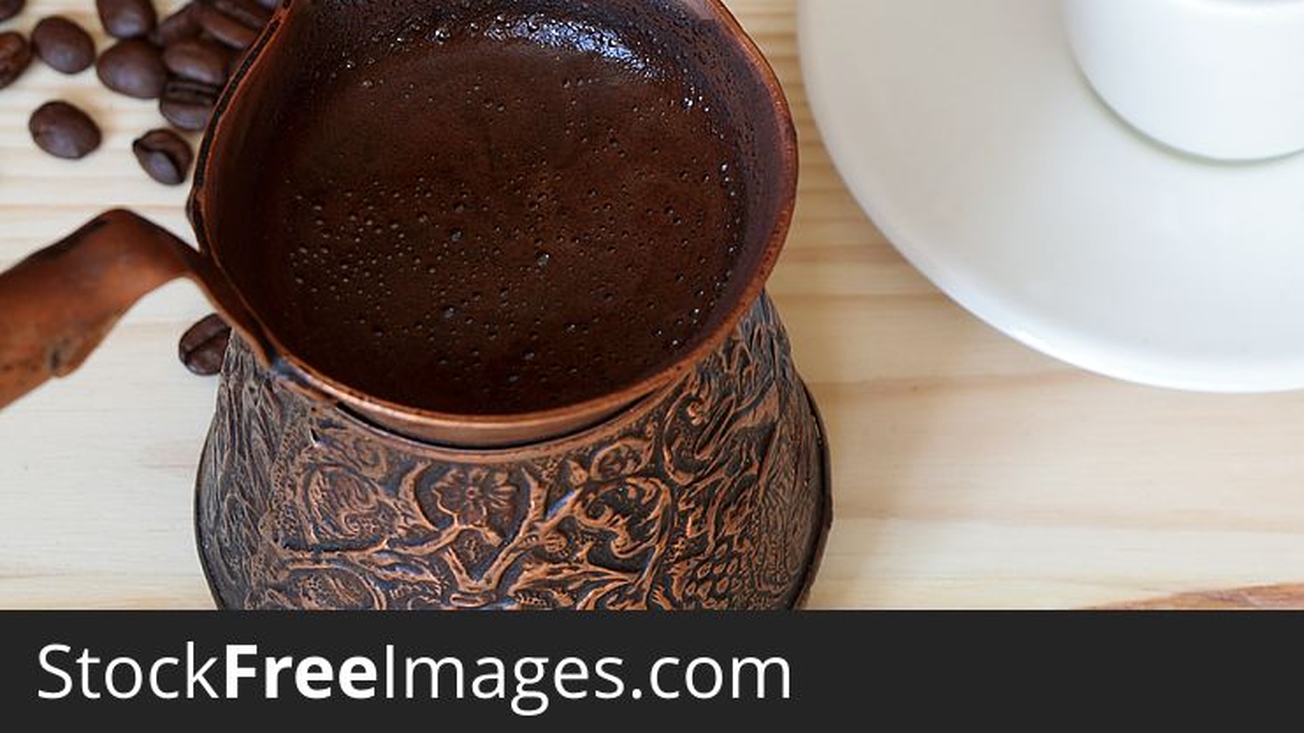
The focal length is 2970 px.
[request] Depth to the dark coffee in pot, please.
[reply] About 366 millimetres.
